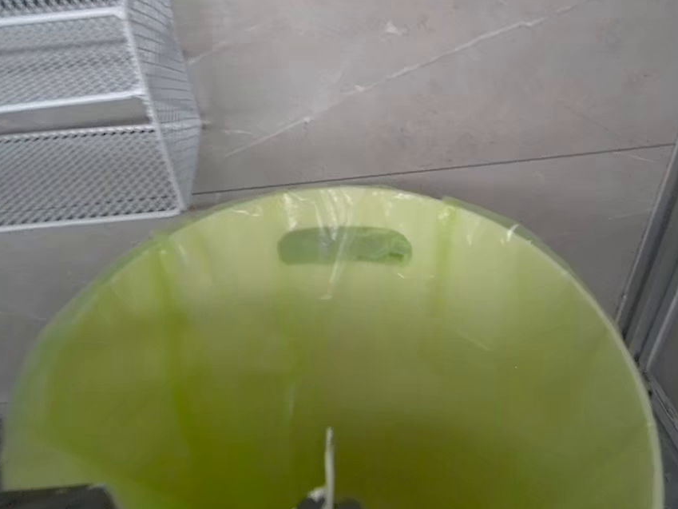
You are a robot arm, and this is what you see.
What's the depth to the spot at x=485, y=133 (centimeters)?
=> 45.4 cm
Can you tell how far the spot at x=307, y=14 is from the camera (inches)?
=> 15.0 in
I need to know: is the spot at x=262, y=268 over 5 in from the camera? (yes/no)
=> yes
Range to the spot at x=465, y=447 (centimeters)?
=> 34.0 cm
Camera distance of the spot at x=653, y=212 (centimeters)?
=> 51.3 cm
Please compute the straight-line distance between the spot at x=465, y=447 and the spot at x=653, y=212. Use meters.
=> 0.320 m
